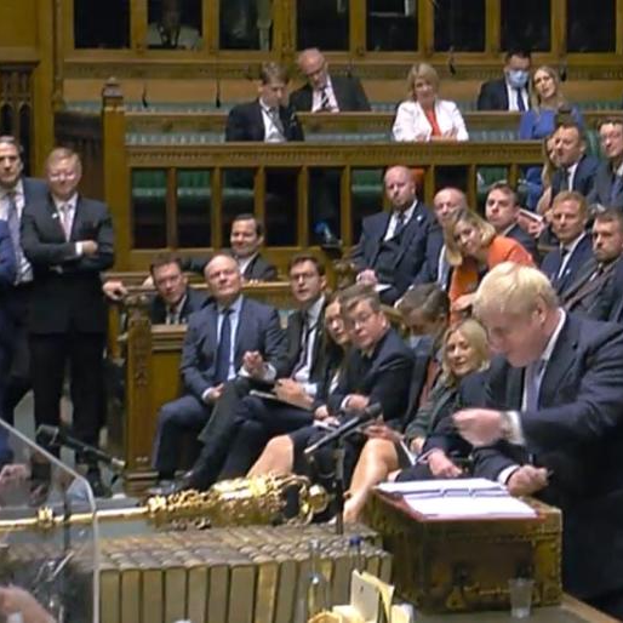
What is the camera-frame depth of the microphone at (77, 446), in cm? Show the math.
Edge pixels: (35, 432), (124, 462)
Physical size across the view ≈ 32.9 cm
Apparent size = √((124 − 35)² + (462 − 432)²) = 94 px
Focal length ≈ 2140 px
Distance from the camera = focal length × physical size ÷ apparent size = 2140 × 32.9 ÷ 94 = 749.0 cm
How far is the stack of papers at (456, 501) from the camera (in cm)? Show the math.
Edge pixels: (376, 487), (536, 515)
Physical size across the view ≈ 32.4 cm
Apparent size = √((536 − 376)² + (515 − 487)²) = 162 px
Distance from the camera = focal length × physical size ÷ apparent size = 2140 × 32.4 ÷ 162 = 428.0 cm
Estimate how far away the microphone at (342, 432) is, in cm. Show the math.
Edge pixels: (304, 454), (380, 407)
Physical size across the view ≈ 19.6 cm
Apparent size = √((380 − 304)² + (454 − 407)²) = 89 px
Distance from the camera = focal length × physical size ÷ apparent size = 2140 × 19.6 ÷ 89 = 471.3 cm
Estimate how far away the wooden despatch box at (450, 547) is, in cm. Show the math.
Edge pixels: (363, 522), (560, 535)
Physical size across the view ≈ 38.0 cm
Apparent size = √((560 − 363)² + (535 − 522)²) = 197 px
Distance from the camera = focal length × physical size ÷ apparent size = 2140 × 38.0 ÷ 197 = 412.8 cm
